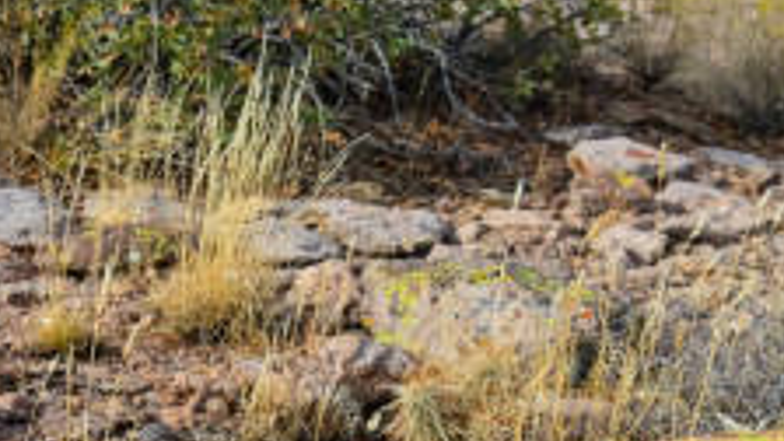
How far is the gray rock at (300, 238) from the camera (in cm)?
529.3
